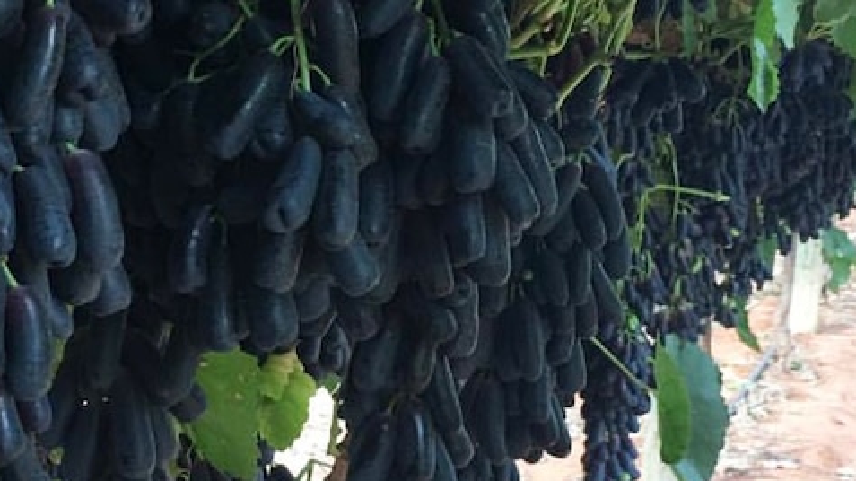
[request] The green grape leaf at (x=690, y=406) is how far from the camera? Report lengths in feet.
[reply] 6.0 feet
